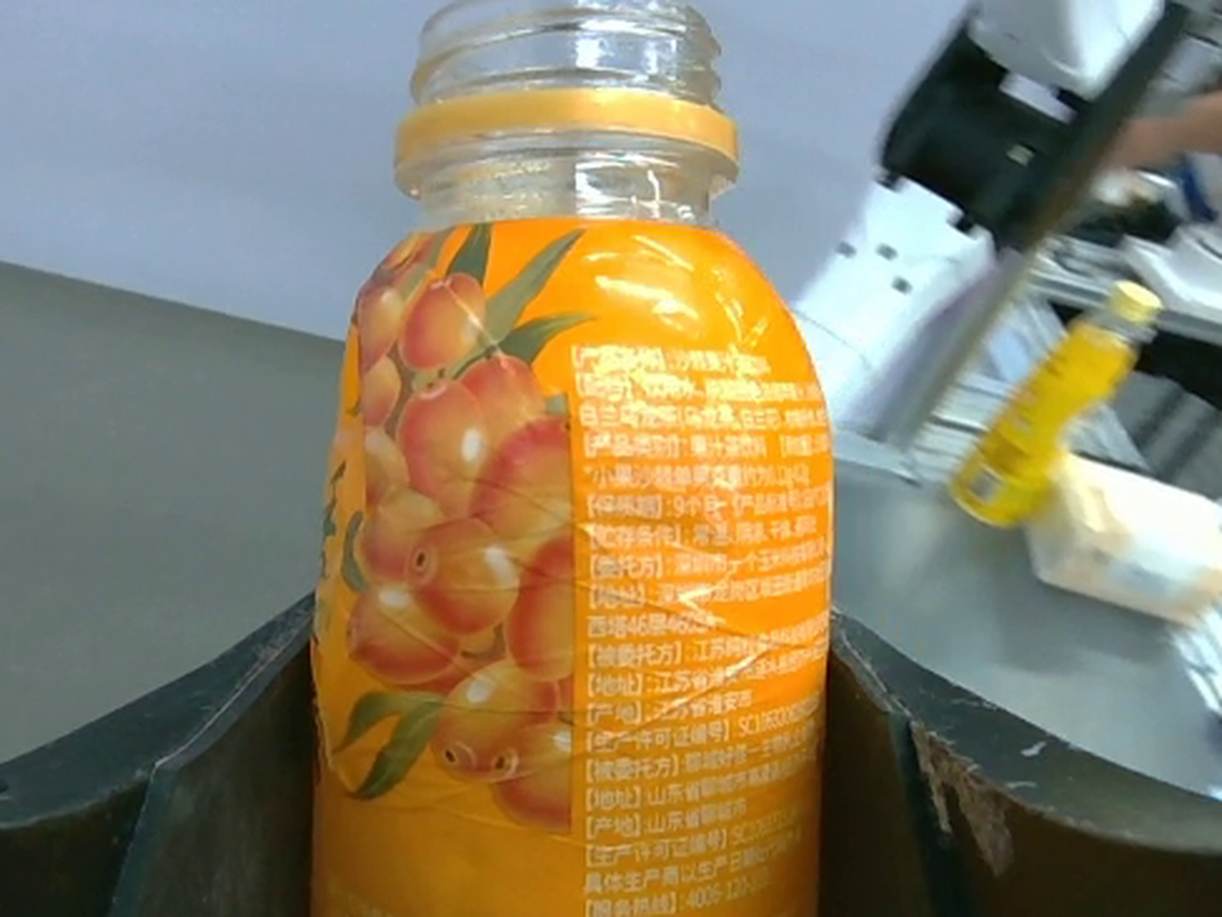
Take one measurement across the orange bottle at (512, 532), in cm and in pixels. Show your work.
Physical size ≈ 5.5 cm
Endpoints: (327, 527), (830, 543)
Apparent size = √((830 − 327)² + (543 − 527)²) = 503 px
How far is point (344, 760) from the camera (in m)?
0.102
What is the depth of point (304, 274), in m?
0.794
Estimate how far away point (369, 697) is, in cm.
9.8
